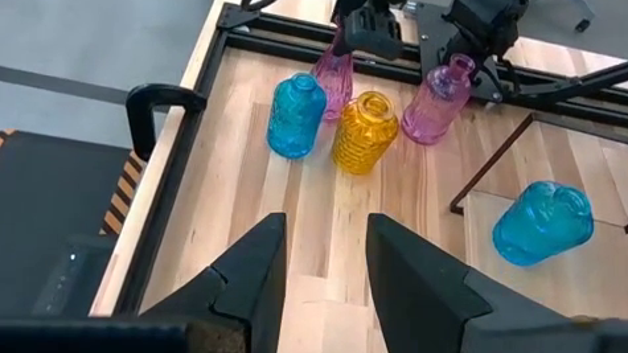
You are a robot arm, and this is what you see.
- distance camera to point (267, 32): 67.4 centimetres
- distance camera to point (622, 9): 288.1 centimetres
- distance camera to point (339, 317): 45.5 centimetres
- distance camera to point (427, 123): 58.5 centimetres
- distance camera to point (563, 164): 64.2 centimetres
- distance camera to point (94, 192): 134.7 centimetres
